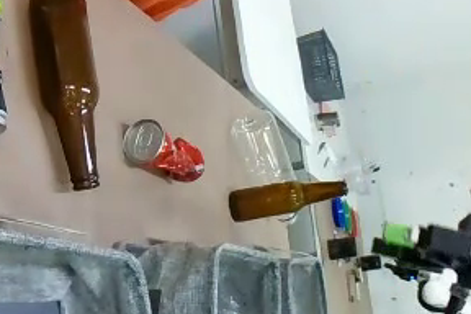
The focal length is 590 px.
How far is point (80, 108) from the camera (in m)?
0.525
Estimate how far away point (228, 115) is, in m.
1.035
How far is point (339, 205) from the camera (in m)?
2.490
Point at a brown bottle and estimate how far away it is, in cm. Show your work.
Position in the image: (64, 59)
Endpoints: (41, 91), (96, 83)
Span in the image = sqrt((96 - 41)^2 + (91 - 83)^2) = 56 px
Physical span ≈ 5.2 cm
Depth = focal length * physical span / span in the image = 590 * 5.2 / 56 = 54.8 cm
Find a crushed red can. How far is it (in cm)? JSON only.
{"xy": [151, 149], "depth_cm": 66.2}
